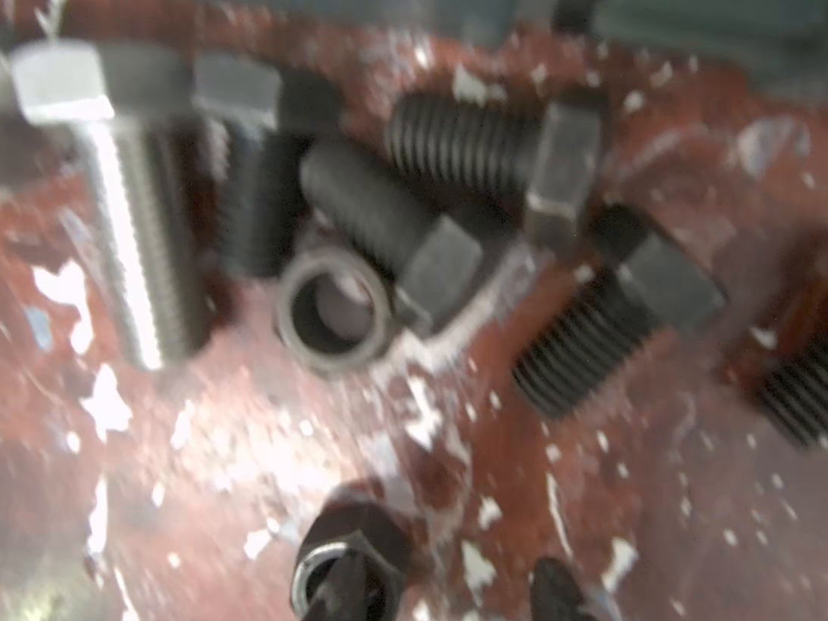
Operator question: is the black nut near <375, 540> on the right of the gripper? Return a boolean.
false

